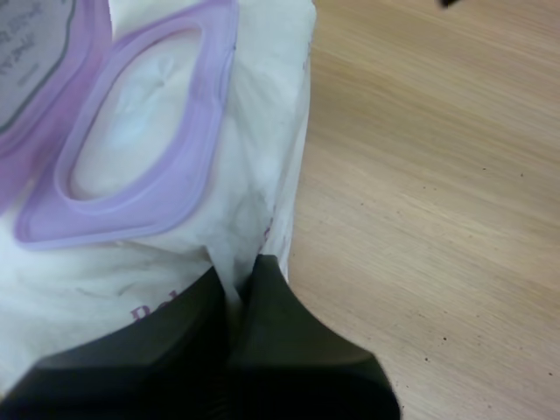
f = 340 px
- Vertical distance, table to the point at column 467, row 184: 0.0 inches
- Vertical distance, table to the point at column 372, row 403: 4.4 inches
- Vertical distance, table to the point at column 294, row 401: 4.3 inches
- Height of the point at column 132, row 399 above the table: 4.3 inches
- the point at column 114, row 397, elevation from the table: 4.3 inches
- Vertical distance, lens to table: 6.5 inches
